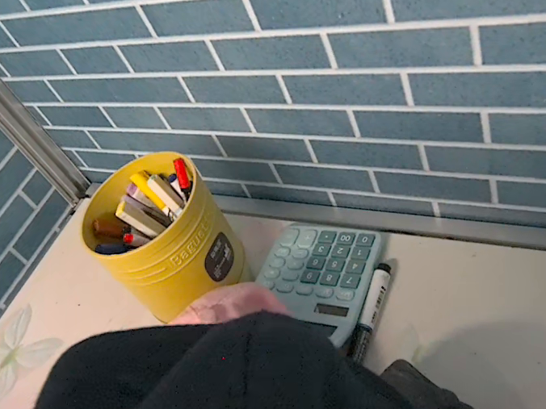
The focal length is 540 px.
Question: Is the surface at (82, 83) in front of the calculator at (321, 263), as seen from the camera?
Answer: no

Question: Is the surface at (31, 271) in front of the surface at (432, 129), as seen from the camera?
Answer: no

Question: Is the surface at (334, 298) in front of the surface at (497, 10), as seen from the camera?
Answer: no

